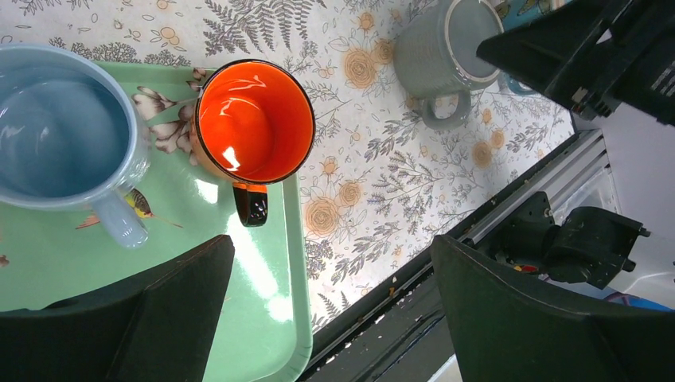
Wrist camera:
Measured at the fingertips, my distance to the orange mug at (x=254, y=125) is twenty-one centimetres.
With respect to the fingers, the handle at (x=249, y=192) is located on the left.
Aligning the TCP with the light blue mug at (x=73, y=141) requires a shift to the left.
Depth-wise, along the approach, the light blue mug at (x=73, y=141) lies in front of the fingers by twelve centimetres.
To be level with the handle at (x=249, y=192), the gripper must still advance eight centimetres.
